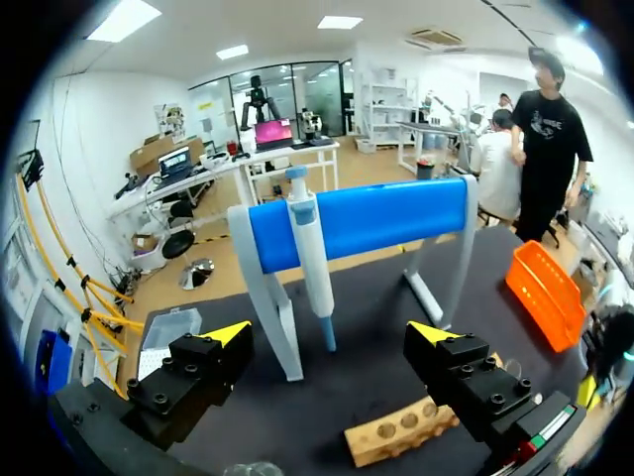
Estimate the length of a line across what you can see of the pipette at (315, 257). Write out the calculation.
True size ≈ 2.4 cm
Endpoints: (300, 261), (326, 256)
Size in pixels = √((326 - 300)² + (261 - 256)²) = 26 px
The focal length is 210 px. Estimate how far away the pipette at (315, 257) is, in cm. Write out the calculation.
Depth = focal length · true size / size in pixels = 210 · 2.4 / 26 = 19.4 cm
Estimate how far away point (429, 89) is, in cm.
179.4
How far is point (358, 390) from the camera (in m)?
0.280
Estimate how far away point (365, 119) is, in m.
3.879
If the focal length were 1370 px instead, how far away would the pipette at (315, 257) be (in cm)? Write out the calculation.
Depth = focal length · true size / size in pixels = 1370 · 2.4 / 26 = 126.5 cm
